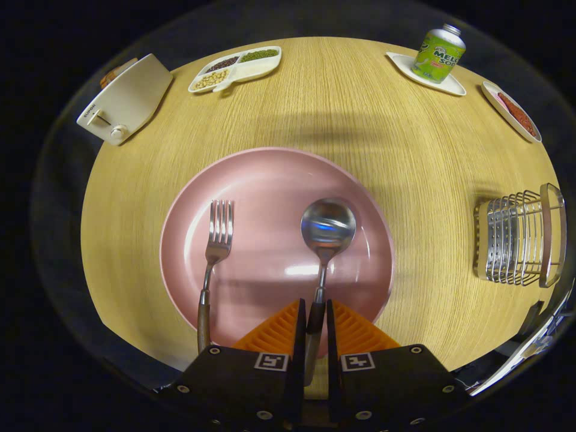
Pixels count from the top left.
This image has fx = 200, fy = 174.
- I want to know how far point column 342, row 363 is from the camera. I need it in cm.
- approximately 5.6 cm
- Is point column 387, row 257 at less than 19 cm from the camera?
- yes
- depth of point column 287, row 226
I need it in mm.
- approximately 177 mm
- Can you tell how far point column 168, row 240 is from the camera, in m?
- approximately 0.169 m
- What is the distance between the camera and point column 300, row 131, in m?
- approximately 0.196 m
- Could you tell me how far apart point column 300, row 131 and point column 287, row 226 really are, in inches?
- approximately 4.7 in
